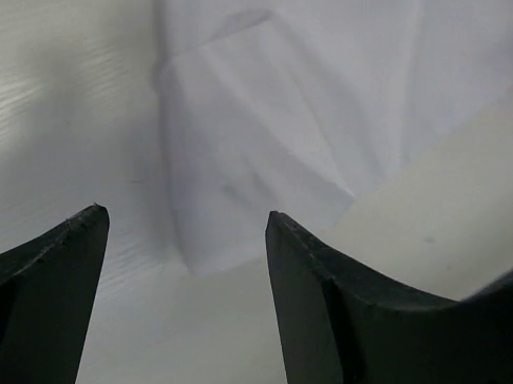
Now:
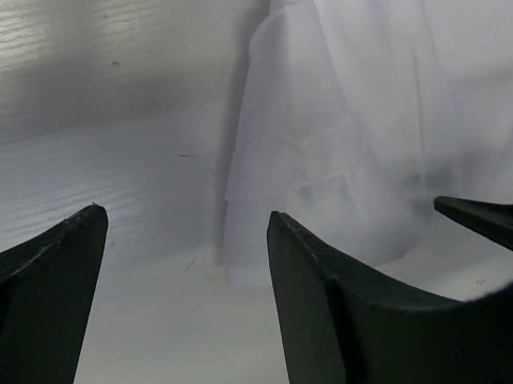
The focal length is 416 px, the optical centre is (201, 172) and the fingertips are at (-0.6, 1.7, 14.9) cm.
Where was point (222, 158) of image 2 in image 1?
[163, 177]
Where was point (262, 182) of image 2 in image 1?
[200, 190]
